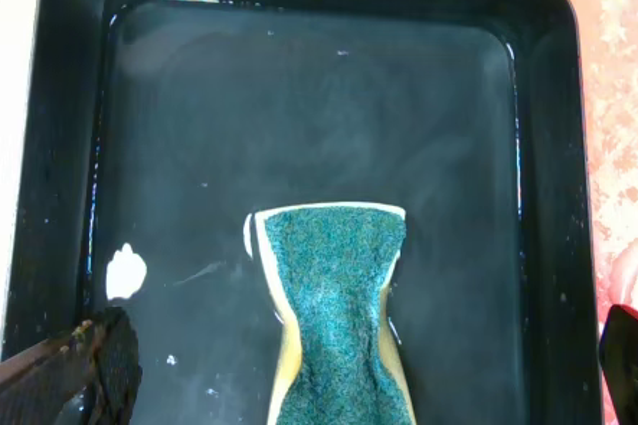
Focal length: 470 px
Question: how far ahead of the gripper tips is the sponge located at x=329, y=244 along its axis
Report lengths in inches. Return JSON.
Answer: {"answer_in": 2.4}

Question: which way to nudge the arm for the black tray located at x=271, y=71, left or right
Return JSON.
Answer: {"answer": "left"}

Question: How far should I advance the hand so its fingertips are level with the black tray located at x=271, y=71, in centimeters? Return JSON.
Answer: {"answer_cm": 12.0}

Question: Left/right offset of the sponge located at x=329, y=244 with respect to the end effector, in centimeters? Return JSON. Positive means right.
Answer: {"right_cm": -1.3}

